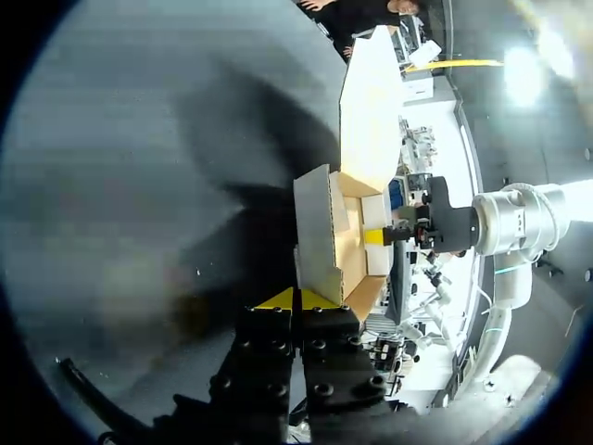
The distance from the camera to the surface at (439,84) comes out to 293.8 cm.
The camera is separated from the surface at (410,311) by 165.6 cm.
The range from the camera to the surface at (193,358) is 7.3 cm.
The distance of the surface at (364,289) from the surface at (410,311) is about 199.2 cm.
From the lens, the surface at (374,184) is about 22.9 cm away.
